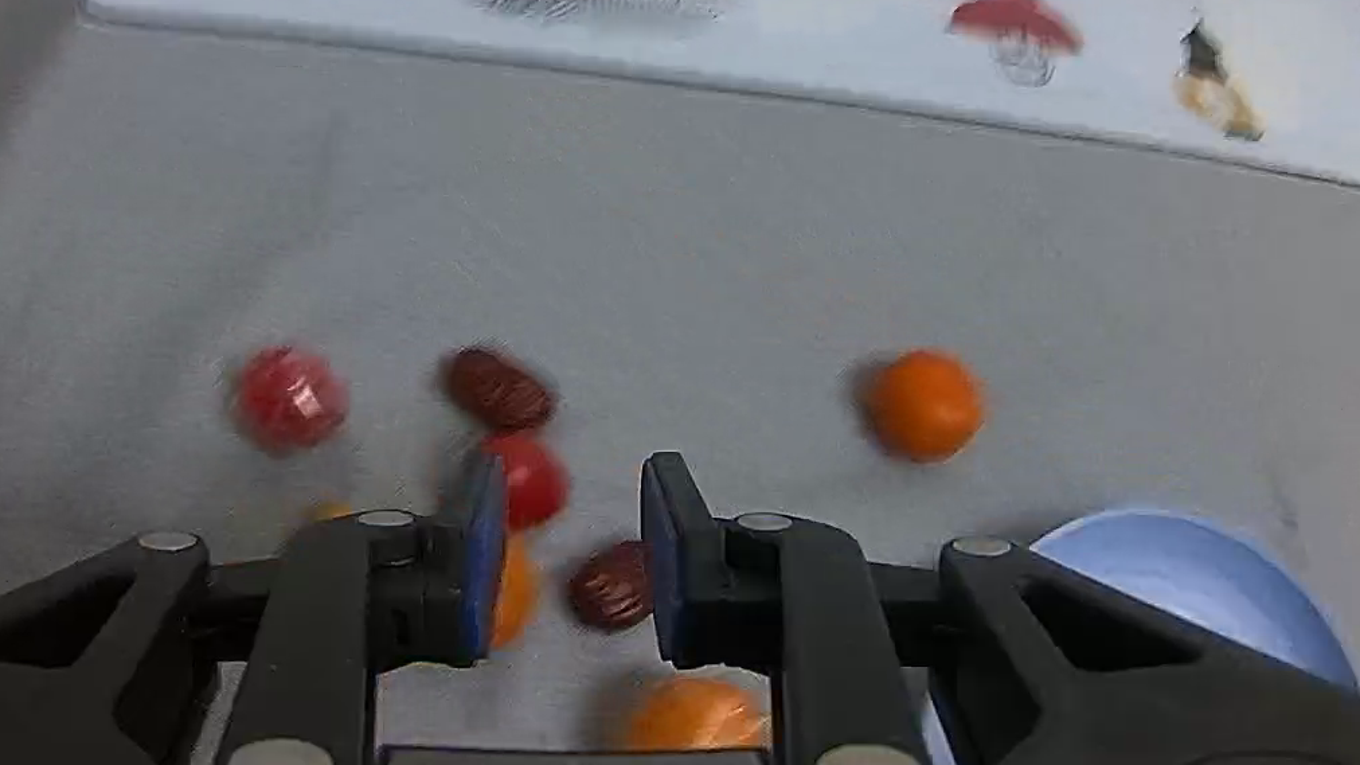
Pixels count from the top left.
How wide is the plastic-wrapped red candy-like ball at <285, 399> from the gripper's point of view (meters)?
about 0.03m

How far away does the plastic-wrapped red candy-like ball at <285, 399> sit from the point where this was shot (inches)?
about 10in

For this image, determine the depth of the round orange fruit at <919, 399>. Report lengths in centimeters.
about 31cm

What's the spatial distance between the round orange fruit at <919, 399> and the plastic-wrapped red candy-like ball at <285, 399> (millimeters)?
about 196mm

